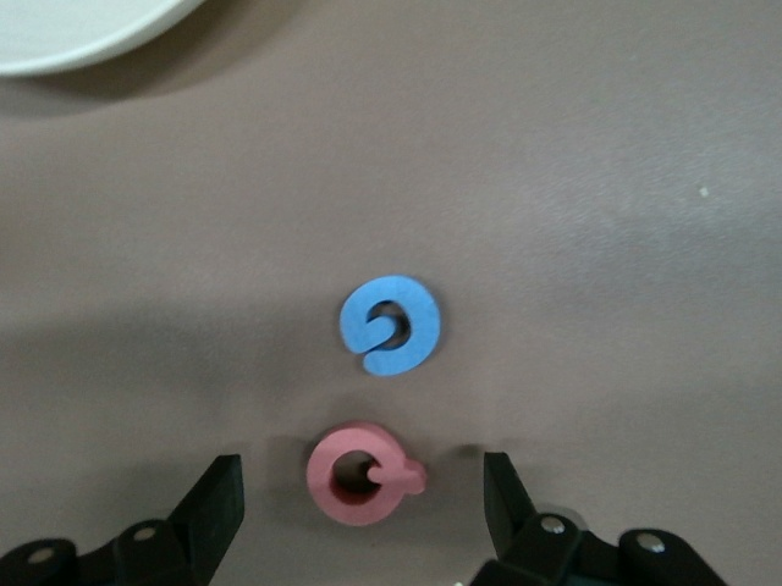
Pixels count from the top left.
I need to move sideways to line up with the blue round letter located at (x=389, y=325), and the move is 9 mm to the right.
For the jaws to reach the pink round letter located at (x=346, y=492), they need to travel 6 mm to the left, 9 mm down and 1 mm back.
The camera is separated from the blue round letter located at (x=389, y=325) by 154 mm.
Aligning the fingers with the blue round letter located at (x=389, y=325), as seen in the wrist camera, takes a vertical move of 51 mm up.
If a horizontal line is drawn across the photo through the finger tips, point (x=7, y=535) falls below it.
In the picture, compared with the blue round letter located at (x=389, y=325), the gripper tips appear lower.
